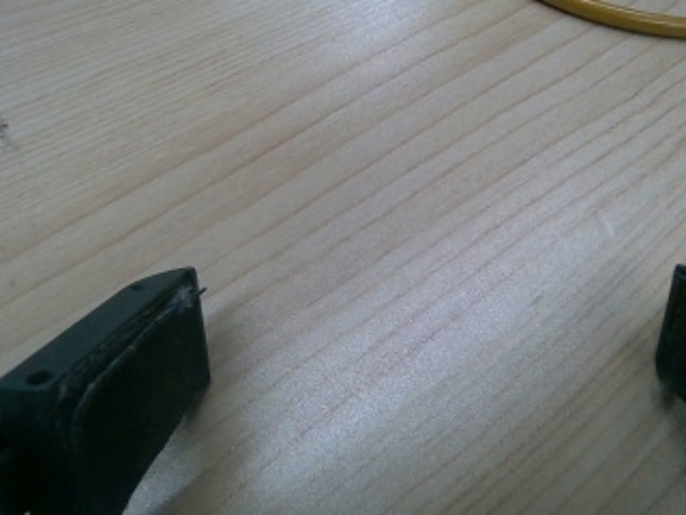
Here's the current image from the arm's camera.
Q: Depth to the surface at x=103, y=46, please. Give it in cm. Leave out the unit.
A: 17.3
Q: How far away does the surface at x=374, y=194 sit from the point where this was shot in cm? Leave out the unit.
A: 14.0
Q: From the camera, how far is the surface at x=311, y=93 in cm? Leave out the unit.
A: 15.9
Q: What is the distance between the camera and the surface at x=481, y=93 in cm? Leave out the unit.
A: 15.3
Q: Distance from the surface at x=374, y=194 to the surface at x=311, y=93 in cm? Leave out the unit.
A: 4.6
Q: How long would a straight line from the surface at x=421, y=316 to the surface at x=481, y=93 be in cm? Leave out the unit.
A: 8.2
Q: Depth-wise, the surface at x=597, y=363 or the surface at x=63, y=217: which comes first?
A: surface at x=597, y=363
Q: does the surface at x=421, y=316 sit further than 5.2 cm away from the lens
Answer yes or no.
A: yes
